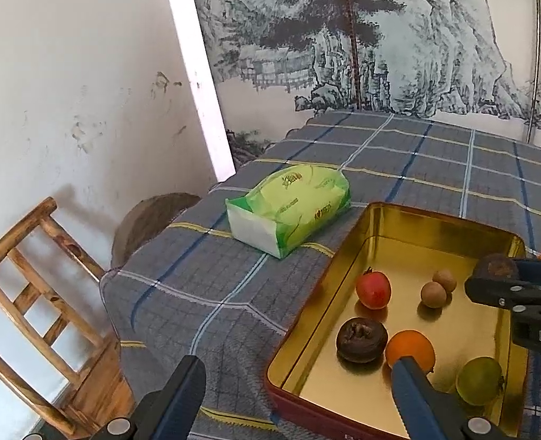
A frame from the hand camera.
Query: Guess how far the point at (71, 141) is from the lens.
[A] 35.5 centimeters
[B] 76.4 centimeters
[C] 164.5 centimeters
[D] 16.5 centimeters
Result: B
Query: How far is the point at (533, 130) to the point at (403, 135)?
[A] 24.3 centimeters
[B] 14.1 centimeters
[C] 72.4 centimeters
[D] 42.0 centimeters
Result: D
Query: Looking at this photo, what's the depth of the point at (124, 301)?
[A] 35.1 centimeters
[B] 63.2 centimeters
Result: A
